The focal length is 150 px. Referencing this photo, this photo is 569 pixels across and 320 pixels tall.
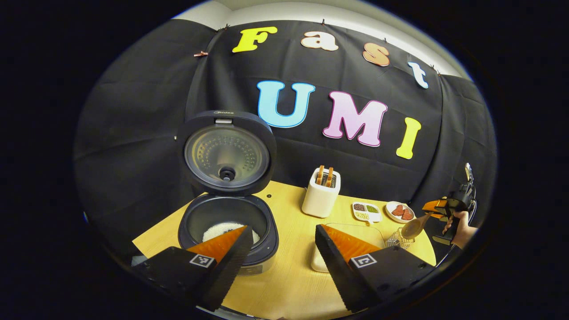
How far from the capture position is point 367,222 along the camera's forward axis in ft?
1.653

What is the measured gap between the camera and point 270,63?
66.3 cm

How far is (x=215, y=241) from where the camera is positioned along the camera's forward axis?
0.096m

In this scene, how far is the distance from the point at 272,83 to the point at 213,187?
712 mm

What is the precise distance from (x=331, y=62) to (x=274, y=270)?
108.8 centimetres

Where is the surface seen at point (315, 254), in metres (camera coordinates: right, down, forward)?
(0.088, 0.291, 0.317)

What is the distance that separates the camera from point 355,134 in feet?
2.307

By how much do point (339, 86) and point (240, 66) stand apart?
644 millimetres

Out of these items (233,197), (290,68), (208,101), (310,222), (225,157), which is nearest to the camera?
(225,157)

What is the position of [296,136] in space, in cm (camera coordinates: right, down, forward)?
(6.9, -16.5, 76.8)

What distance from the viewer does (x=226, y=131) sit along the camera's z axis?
0.257 meters

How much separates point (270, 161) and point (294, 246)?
1.032 ft

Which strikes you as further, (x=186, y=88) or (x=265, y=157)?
(x=186, y=88)

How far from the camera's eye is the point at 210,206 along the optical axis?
32.6 cm

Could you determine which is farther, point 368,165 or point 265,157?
point 368,165

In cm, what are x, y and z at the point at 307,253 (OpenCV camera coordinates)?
(7.3, 31.7, 35.2)

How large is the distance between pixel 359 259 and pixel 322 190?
440 millimetres

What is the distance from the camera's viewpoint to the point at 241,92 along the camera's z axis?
0.752m

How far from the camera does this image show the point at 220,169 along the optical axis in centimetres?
32.7

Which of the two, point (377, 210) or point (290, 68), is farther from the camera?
point (290, 68)

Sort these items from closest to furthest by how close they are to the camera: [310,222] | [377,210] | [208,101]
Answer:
[310,222]
[377,210]
[208,101]

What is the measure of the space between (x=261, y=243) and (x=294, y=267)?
0.601 feet

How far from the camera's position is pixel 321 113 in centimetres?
70.9
